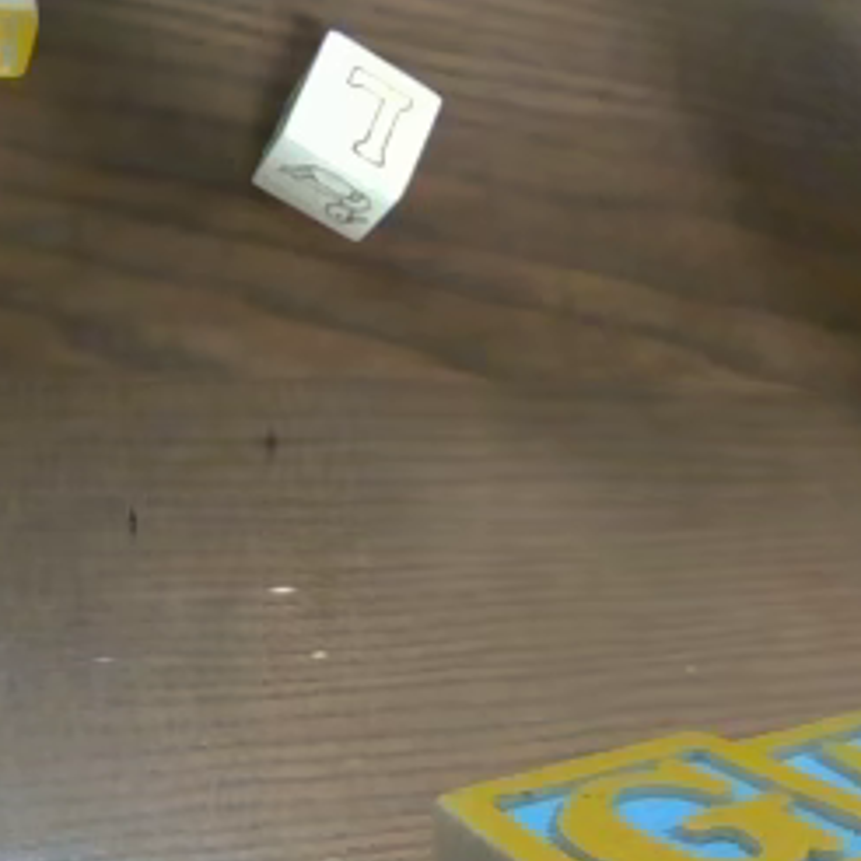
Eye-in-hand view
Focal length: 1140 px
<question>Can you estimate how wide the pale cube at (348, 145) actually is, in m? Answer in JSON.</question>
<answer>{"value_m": 0.032}</answer>
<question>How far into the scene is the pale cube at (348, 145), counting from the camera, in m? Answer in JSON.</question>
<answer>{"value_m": 0.253}</answer>
